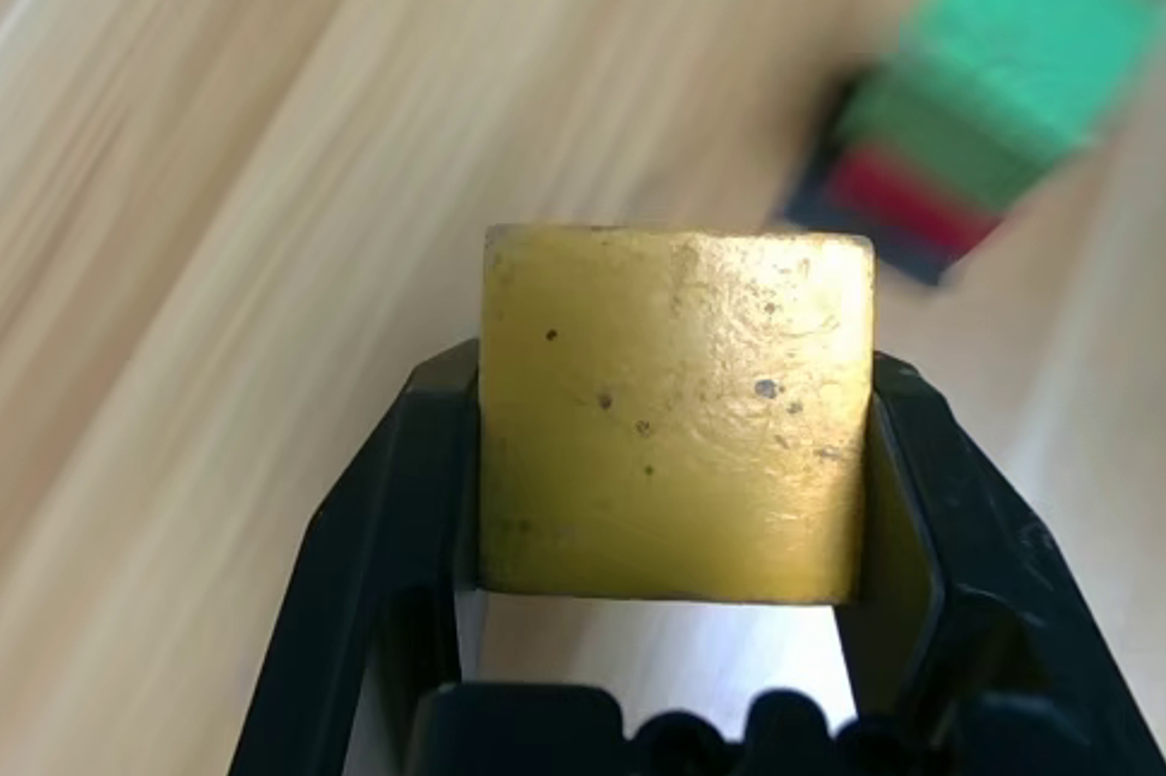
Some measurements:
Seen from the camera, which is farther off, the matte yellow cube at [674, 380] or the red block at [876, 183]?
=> the red block
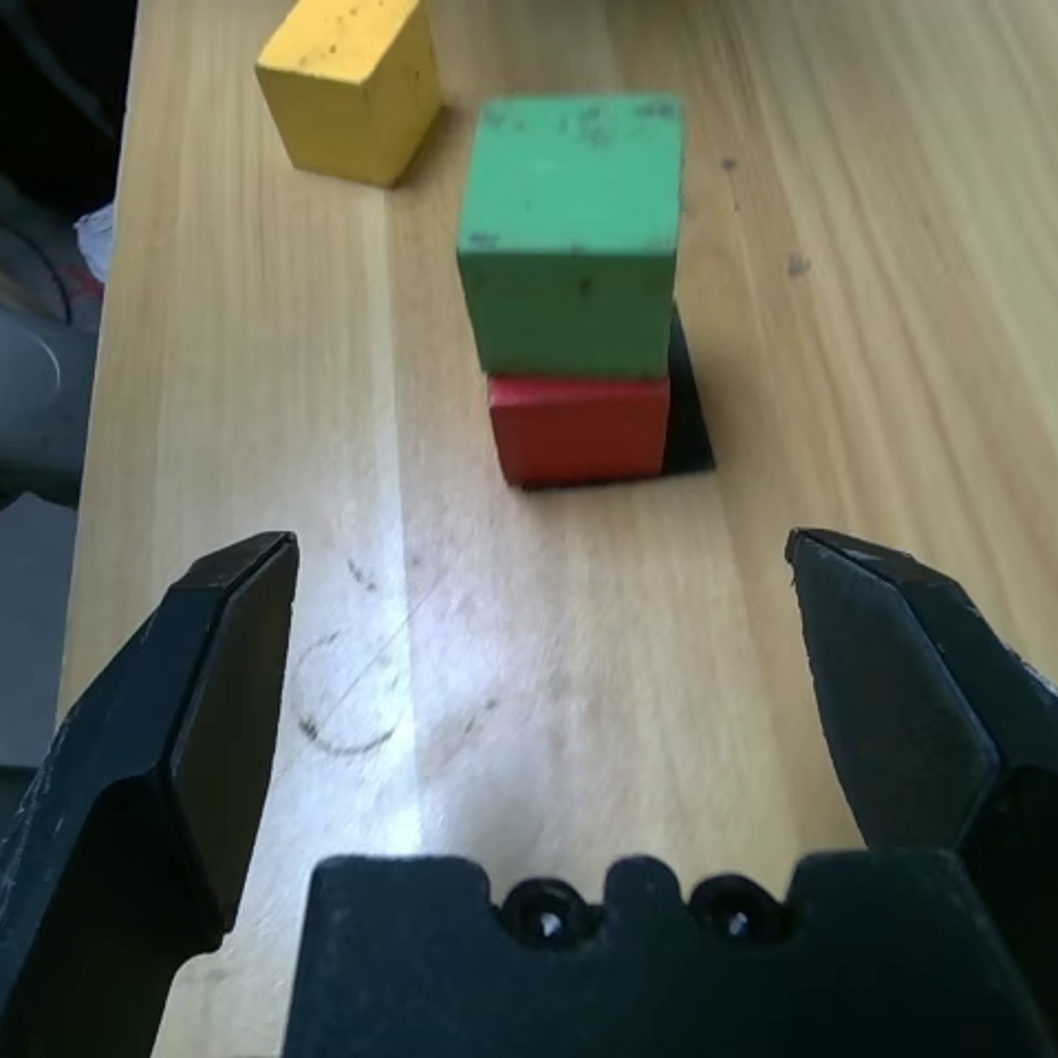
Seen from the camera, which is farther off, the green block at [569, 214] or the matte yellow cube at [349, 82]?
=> the matte yellow cube
